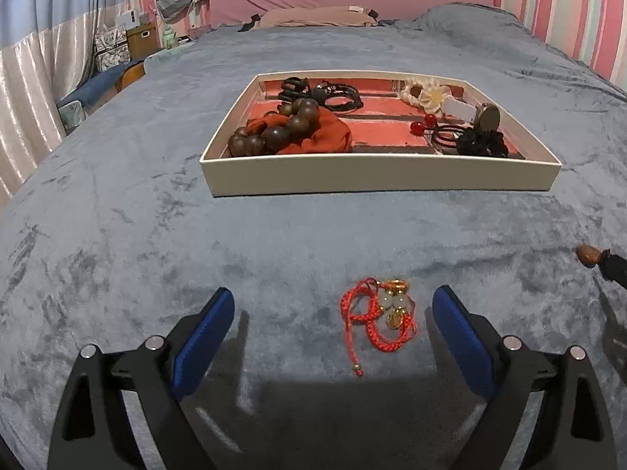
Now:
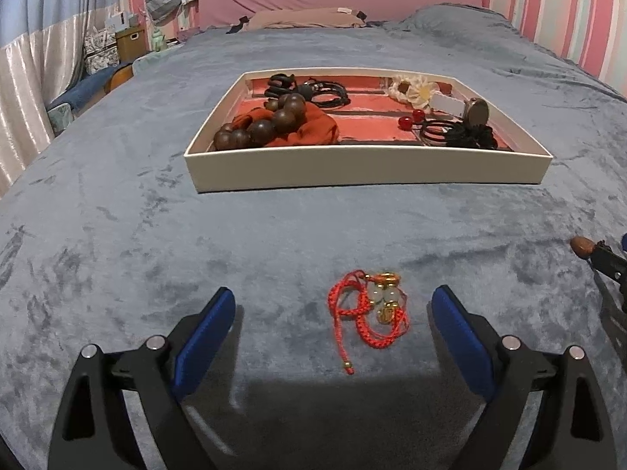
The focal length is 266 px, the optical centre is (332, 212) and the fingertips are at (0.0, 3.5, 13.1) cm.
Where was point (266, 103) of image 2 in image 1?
[280, 106]
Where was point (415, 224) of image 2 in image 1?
[424, 231]
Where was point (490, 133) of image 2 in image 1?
[501, 138]
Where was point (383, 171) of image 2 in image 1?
[394, 179]
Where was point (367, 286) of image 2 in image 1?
[377, 292]
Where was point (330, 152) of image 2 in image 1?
[343, 160]
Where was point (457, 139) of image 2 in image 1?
[468, 145]
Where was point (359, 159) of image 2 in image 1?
[371, 166]
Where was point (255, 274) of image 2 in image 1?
[270, 280]
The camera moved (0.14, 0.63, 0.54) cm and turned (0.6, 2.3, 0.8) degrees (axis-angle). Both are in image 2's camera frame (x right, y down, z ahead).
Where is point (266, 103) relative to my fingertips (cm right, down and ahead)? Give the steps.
In image 1: (280, 106)
Lens distortion: small
Corrected for the turn = (280, 106) rotated by (-0.6, -2.3, -0.8) degrees = (268, 109)
Parallax in y = 109 - 103 = 6 px, too small to triangulate
Estimated depth: about 25.2 cm
Right of the camera: about -6.8 cm
Down from the camera: about -11.3 cm
From the fingertips = (right, down, depth) - fingertips = (-6.8, -11.3, 25.2) - (0.0, 3.5, 13.1) = (-6.8, -14.8, 12.1) cm
If I closed now, would that point be between the fingertips? no
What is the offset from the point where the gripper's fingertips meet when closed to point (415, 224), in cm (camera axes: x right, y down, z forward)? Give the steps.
In image 1: (424, 231)
Lens distortion: small
Corrected for the turn = (424, 231) rotated by (-0.6, -2.3, -0.8) degrees = (413, 232)
Parallax in y = 232 - 224 = 8 px, too small to triangulate
Estimated depth: about 17.0 cm
Right of the camera: about 5.5 cm
Down from the camera: about 0.8 cm
From the fingertips = (right, down, depth) - fingertips = (5.5, 0.8, 17.0) - (0.0, 3.5, 13.1) = (5.5, -2.7, 3.9) cm
If I closed now, would that point be between the fingertips? no
